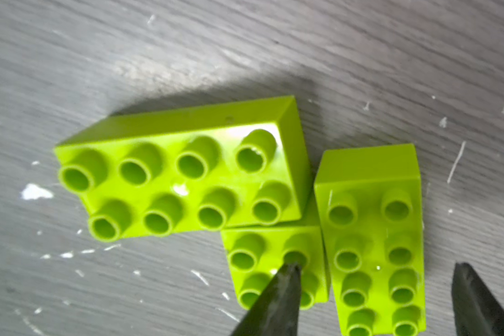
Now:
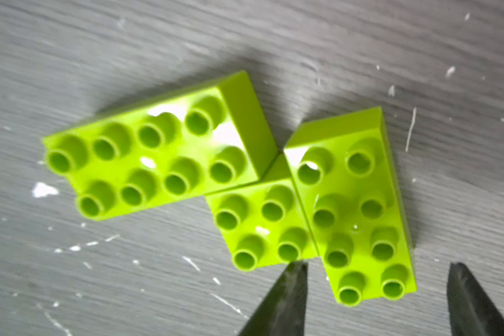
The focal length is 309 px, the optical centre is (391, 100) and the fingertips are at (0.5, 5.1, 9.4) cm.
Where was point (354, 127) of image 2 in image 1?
[397, 171]
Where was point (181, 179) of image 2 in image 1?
[219, 212]
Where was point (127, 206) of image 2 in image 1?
[148, 231]
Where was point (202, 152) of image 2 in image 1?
[243, 184]
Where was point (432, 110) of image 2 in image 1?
[481, 145]
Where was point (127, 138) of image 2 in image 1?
[160, 161]
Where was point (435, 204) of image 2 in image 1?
[468, 235]
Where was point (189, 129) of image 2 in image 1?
[238, 164]
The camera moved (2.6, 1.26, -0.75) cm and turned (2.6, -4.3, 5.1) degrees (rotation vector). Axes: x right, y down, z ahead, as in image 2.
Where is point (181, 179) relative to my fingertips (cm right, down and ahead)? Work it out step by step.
Match in image 1: (219, 212)
Lens distortion: small
With the camera's turn undone = (219, 212) rotated by (-2.6, 4.3, -5.1) degrees = (256, 237)
Parallax in x = 256 − 181 = 75 px
Pixels from centre = 256 − 391 = -135 px
Depth = (focal length × move right − pixels from centre × move ahead) / parallax = (309 × 2.6 − (-135) × (-0.75)) / 75 = (803.4 − 101.25) / 75 = 702.15 / 75 = 9.4 cm
Right of the camera ≈ -6.4 cm
Down from the camera ≈ 2.2 cm
From the fingertips = (right, down, depth) − fingertips = (-6.4, 2.2, 9.4) − (0.5, 5.1, 9.4) = (-6.9, -2.9, 0.0) cm
Would the fingertips close on that exact spot? no
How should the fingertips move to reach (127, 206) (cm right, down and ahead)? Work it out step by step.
Match in image 1: (148, 231)
Lens distortion: small
With the camera's turn undone = (148, 231) rotated by (-2.6, 4.3, -5.1) degrees = (191, 260)
Parallax in x = 191 − 127 = 64 px
Pixels from centre = 191 − 391 = -200 px
Depth = (focal length × move right − pixels from centre × move ahead) / parallax = (309 × 2.6 − (-200) × (-0.75)) / 64 = (803.4 − 150) / 64 = 653.4 / 64 = 10.2 cm
Right of the camera ≈ -8.7 cm
Down from the camera ≈ 3.3 cm
From the fingertips = (right, down, depth) − fingertips = (-8.7, 3.3, 10.2) − (0.5, 5.1, 9.4) = (-9.2, -1.8, 0.8) cm
Would the fingertips close on that exact spot? no
